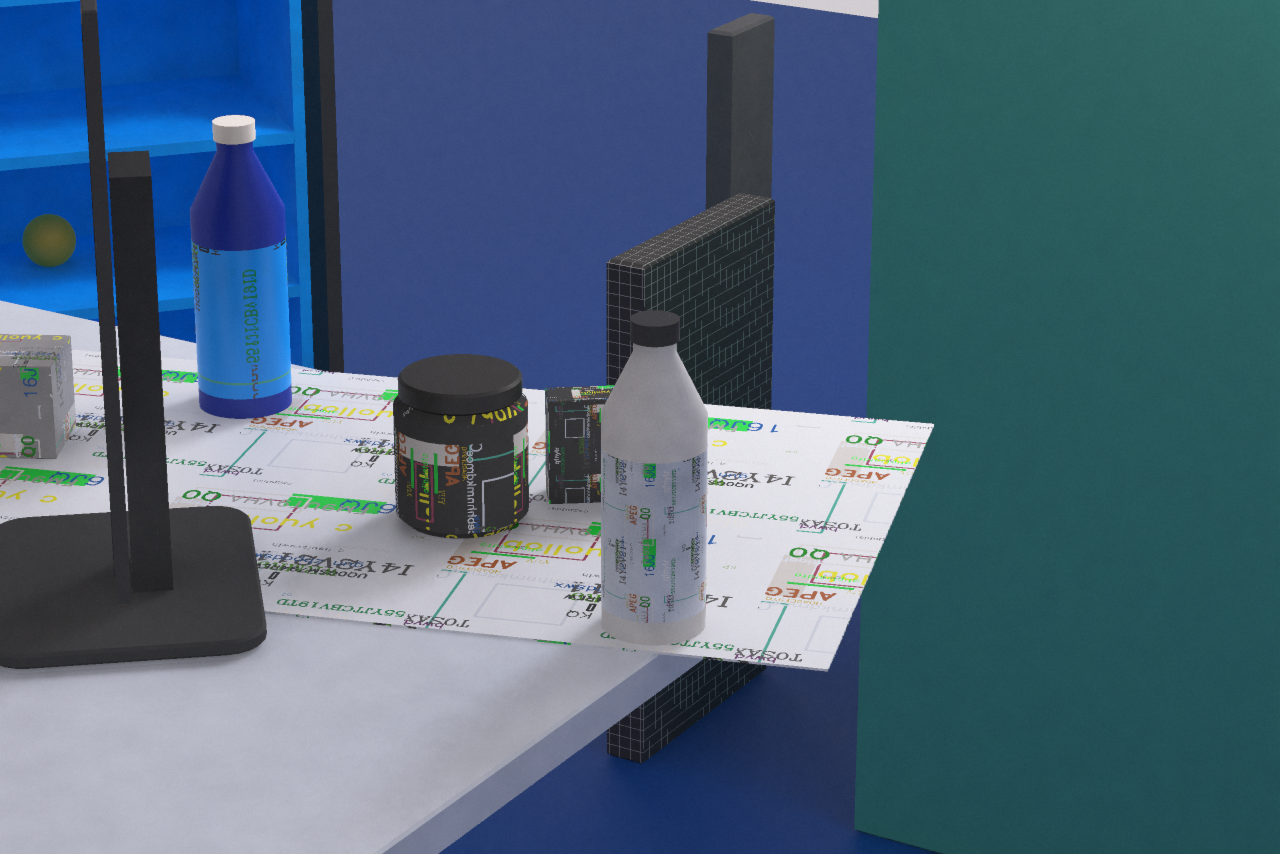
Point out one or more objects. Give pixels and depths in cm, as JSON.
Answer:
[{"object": "jar", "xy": [461, 446], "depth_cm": 212.7}]

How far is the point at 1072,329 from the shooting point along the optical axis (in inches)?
128.63

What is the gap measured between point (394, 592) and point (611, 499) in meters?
0.178

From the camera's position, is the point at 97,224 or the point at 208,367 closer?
the point at 97,224

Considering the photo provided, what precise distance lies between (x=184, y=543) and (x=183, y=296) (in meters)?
1.939

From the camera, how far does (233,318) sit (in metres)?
2.335

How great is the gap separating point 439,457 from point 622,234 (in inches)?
137.81

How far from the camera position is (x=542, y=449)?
2.307m

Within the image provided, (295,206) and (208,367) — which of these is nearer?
(208,367)

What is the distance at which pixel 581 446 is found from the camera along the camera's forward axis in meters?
2.199

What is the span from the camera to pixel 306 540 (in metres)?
2.153

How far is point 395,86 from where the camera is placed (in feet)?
21.364

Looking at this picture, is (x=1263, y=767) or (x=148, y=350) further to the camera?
(x=1263, y=767)

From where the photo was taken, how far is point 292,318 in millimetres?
4128

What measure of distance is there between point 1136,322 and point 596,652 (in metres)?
1.357

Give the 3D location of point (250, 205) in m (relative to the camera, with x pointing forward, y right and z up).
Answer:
(2.313, -0.275, 0.156)

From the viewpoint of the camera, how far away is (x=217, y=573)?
2.078m

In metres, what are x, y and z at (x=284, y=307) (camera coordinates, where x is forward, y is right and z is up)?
(2.356, -0.256, 0.086)
